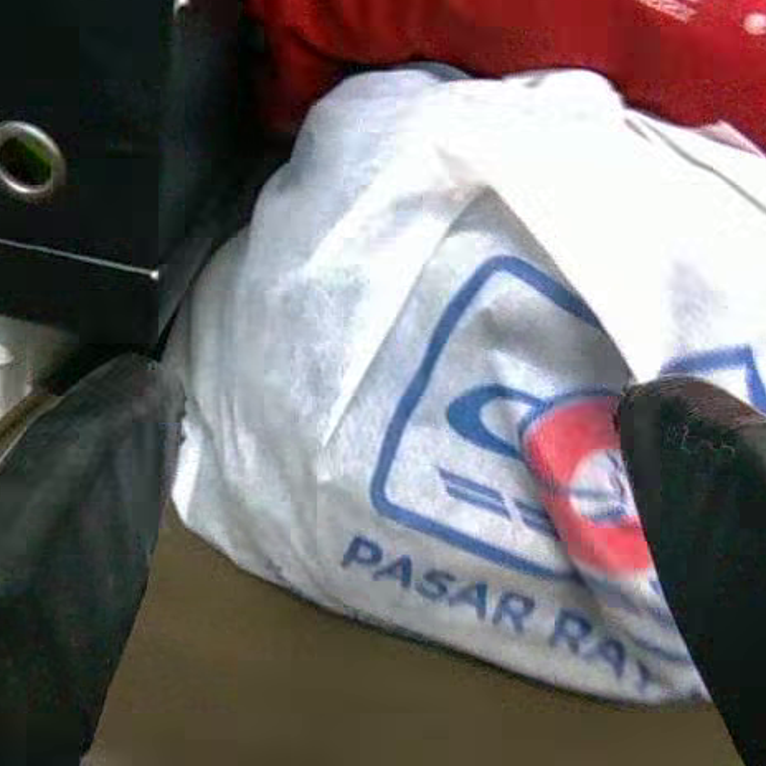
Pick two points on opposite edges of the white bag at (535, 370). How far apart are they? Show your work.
Real span ~ 23.5 cm
Edges: (407, 630), (659, 121)
Apparent span = sqrt((659 - 407)**2 + (630 - 121)**2) = 568 px
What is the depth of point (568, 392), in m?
0.236
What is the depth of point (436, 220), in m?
0.243
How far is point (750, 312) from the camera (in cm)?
23.6
